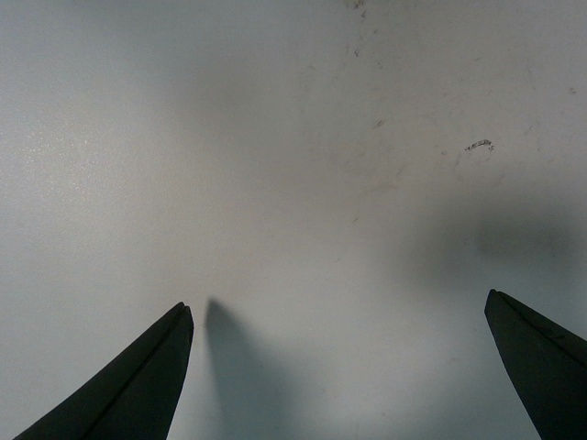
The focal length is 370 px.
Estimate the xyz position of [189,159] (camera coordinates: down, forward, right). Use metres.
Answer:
(-0.018, 0.101, -0.029)

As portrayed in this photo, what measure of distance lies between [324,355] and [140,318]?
0.180 ft

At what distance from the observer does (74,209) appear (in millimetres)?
101

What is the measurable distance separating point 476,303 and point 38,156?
134 mm

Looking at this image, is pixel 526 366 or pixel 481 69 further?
pixel 481 69

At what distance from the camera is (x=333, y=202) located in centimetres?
10.5

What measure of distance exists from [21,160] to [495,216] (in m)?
0.138

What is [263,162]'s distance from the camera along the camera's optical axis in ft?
0.336

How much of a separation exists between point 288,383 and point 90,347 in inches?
2.32

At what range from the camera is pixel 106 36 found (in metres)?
0.097

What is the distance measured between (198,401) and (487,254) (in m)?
0.098

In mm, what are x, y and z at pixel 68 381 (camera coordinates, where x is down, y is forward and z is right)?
(46, 106, -66)

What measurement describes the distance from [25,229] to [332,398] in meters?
0.102

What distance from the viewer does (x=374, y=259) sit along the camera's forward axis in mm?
108

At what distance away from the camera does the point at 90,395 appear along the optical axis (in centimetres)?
6.5

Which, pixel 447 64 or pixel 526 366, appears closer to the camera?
pixel 526 366

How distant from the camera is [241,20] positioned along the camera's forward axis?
99mm

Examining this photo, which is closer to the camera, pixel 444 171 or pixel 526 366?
pixel 526 366

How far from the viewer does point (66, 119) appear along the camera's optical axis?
0.324 ft

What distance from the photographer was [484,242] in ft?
0.365

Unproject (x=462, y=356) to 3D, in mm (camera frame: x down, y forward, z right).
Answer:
(41, 113, 53)
